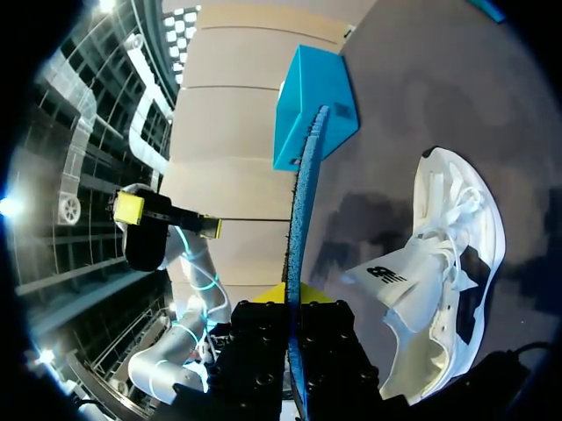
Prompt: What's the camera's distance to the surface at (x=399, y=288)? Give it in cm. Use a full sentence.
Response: The surface at (x=399, y=288) appears at a camera distance of 8.5 centimeters.

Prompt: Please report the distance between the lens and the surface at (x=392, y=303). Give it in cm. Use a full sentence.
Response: From the viewpoint of this photo, the surface at (x=392, y=303) is 8.0 centimeters away.

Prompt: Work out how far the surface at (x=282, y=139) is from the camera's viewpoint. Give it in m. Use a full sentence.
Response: From where the picture was taken, the surface at (x=282, y=139) is about 0.708 meters away.

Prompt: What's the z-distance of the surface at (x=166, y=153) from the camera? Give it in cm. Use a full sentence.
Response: The z-distance from the camera to the surface at (x=166, y=153) is 525.1 centimeters.

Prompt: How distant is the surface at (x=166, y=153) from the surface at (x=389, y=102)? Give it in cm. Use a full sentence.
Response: Taking depth into account, the surface at (x=389, y=102) and the surface at (x=166, y=153) are 718.9 centimeters apart.

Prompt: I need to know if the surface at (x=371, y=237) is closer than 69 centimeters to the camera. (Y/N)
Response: Y.

